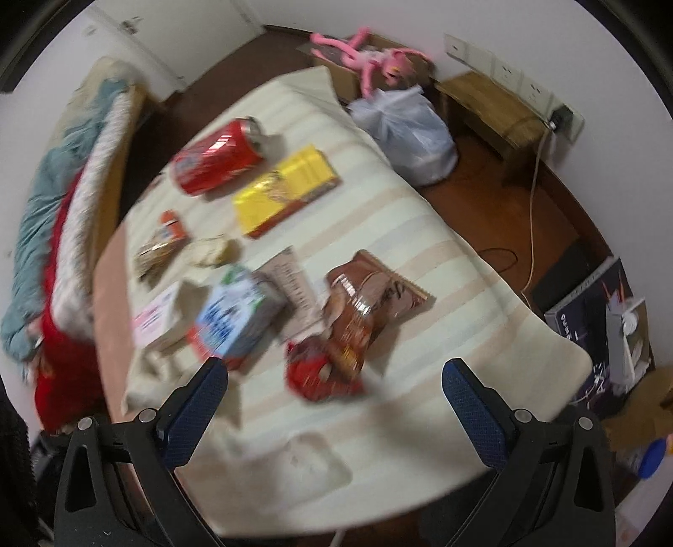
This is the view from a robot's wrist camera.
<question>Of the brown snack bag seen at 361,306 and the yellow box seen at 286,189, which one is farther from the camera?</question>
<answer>The yellow box is the more distant one.</answer>
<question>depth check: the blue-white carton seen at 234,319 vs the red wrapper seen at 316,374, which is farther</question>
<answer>The blue-white carton lies farther out.</answer>
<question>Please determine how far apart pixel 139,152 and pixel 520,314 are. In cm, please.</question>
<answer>roughly 240.5 centimetres</answer>
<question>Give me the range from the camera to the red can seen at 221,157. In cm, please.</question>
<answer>Roughly 22.9 centimetres from the viewpoint.</answer>
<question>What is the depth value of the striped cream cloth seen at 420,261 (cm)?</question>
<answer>Estimated at 18.9 centimetres.</answer>
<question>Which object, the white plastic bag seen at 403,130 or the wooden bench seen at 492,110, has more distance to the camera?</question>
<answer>That's the white plastic bag.</answer>
